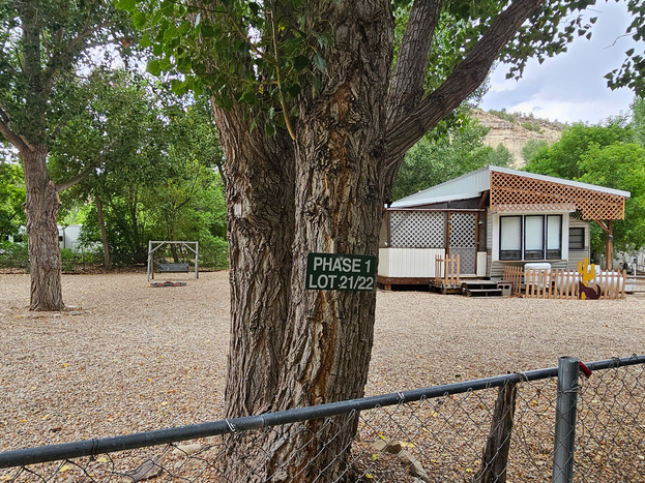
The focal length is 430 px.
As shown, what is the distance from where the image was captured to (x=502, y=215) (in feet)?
47.1

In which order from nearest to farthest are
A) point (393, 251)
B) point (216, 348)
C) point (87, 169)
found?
point (216, 348) → point (87, 169) → point (393, 251)

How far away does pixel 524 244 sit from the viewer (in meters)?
14.5

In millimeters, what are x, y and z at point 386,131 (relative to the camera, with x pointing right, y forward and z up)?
(321, 2331, 567)

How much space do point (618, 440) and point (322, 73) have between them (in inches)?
130

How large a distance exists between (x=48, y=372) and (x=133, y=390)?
1.26m

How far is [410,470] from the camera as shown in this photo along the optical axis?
2.39m

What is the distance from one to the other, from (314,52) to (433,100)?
0.93m

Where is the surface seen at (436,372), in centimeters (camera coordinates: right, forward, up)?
(121, 473, -145)

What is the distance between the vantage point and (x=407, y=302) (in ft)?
35.1

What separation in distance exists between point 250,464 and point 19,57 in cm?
841

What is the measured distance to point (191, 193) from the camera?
20.0 metres

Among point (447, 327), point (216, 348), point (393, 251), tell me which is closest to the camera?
point (216, 348)

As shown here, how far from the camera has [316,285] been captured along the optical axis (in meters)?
1.86

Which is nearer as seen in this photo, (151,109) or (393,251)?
(151,109)

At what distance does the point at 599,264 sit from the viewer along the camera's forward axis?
2048 centimetres

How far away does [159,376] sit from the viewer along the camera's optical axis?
172 inches

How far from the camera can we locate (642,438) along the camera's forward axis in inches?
128

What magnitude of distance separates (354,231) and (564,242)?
49.5 feet

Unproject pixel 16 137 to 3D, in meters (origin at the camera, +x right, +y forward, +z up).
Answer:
(-5.70, 7.53, 1.92)

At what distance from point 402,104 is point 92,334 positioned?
19.5 feet

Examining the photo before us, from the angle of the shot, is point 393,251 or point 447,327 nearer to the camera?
point 447,327

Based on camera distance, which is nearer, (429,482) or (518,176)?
(429,482)
